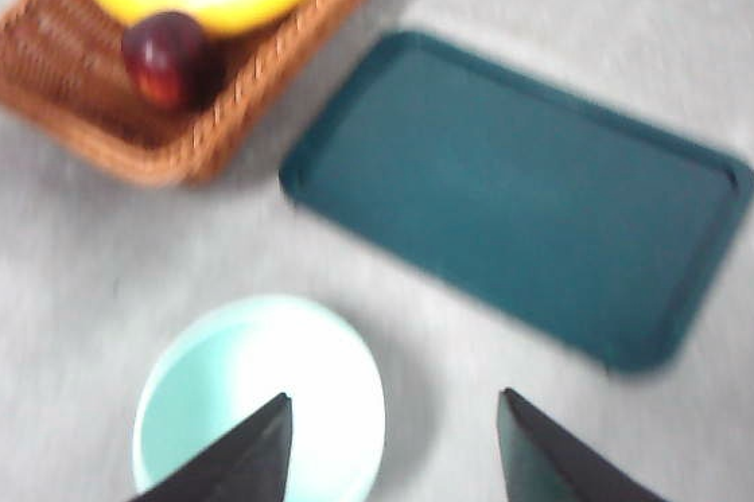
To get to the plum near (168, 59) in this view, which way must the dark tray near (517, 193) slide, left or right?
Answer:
Left.
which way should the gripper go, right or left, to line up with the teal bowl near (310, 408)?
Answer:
Left.
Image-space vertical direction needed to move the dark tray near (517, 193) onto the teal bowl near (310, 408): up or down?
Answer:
Down.
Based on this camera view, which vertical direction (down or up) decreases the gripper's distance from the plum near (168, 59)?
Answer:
Up.
